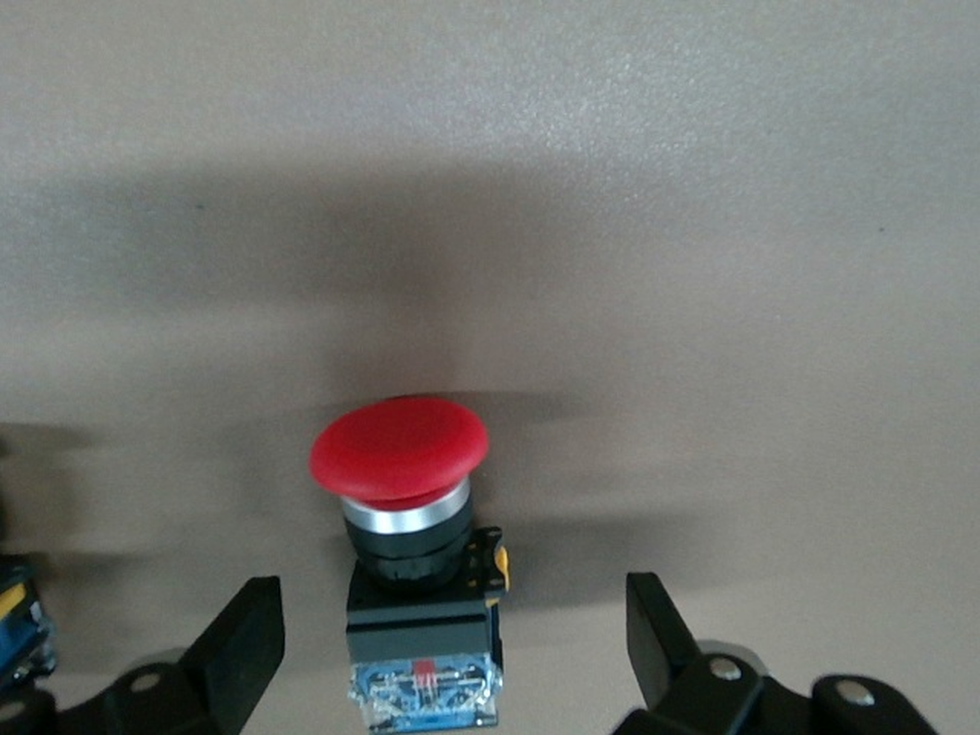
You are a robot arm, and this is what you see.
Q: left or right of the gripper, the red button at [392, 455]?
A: I'm going with left.
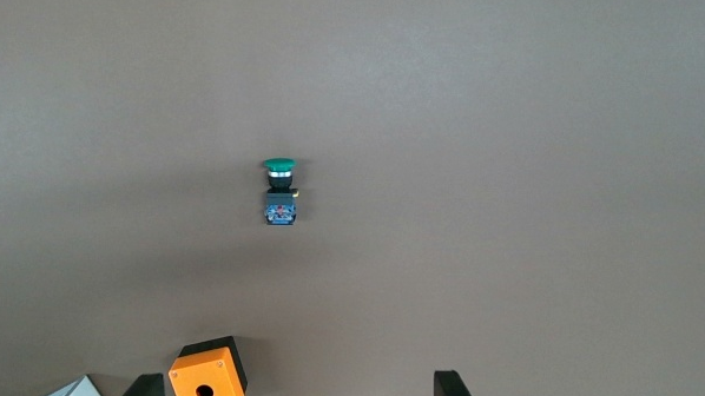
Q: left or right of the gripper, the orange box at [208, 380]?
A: I'm going with left.
